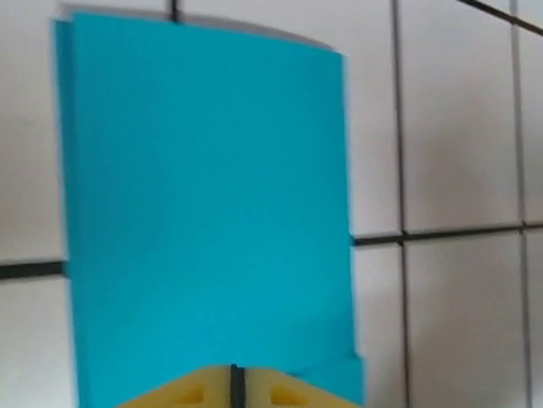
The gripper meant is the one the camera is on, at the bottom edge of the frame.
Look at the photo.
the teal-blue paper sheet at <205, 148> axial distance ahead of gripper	7.5 centimeters
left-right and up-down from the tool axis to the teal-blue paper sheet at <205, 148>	0.8 centimeters to the left; 1.2 centimeters up
